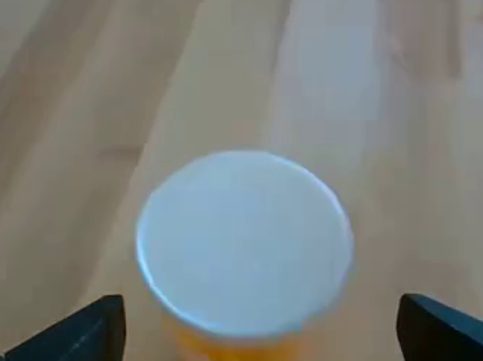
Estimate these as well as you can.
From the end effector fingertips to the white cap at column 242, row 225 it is 25 millimetres.
